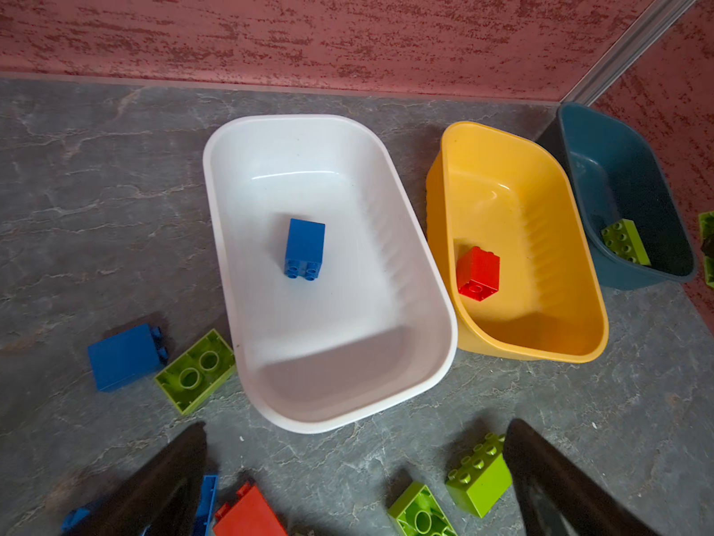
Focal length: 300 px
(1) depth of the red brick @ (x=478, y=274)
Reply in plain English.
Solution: Estimated at 303 mm.
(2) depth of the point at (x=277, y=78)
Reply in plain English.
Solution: Estimated at 395 mm.
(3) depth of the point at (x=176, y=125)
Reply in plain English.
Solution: Estimated at 319 mm.
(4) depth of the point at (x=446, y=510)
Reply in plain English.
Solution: Estimated at 245 mm.
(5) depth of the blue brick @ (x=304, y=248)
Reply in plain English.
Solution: Estimated at 262 mm.
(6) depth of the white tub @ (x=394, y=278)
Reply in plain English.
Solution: Estimated at 302 mm.
